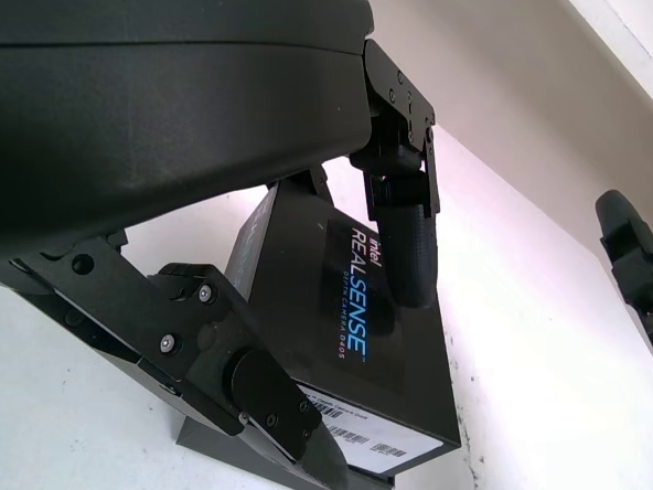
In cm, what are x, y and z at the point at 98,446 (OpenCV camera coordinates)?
(-7.7, 6.8, 14.7)

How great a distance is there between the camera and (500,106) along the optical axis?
523 mm

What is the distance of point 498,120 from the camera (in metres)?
0.537

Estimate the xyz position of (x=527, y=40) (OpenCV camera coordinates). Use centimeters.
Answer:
(22.3, -22.6, 46.8)

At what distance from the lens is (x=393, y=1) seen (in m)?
0.441

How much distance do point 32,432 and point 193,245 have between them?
0.331 ft

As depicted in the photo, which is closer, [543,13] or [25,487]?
[25,487]

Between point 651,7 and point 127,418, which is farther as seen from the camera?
point 651,7

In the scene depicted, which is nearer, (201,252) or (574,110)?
(201,252)

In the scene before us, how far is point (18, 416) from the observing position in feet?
0.455

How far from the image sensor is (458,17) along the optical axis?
1.486 feet

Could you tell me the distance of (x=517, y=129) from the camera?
1.783 ft

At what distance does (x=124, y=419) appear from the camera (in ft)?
0.513

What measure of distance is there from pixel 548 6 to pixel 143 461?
529 millimetres

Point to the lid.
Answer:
[362, 311]

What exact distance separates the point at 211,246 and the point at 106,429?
9.7 centimetres

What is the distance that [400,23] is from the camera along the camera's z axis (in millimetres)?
458

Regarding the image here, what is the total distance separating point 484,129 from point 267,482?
19.60 inches
